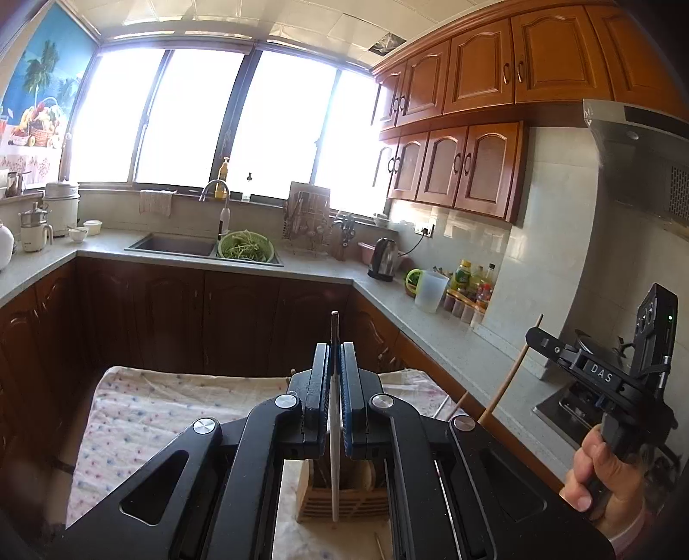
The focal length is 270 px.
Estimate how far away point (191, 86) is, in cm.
130.7
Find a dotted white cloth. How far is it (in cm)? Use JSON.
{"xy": [142, 414], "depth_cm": 34.8}
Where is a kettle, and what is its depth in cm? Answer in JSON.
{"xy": [383, 261], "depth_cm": 143.1}
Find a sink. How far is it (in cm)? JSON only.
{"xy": [176, 246], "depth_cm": 133.3}
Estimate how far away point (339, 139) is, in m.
1.802
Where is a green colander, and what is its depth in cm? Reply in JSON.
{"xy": [246, 248], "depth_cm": 136.1}
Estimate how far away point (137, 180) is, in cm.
141.4
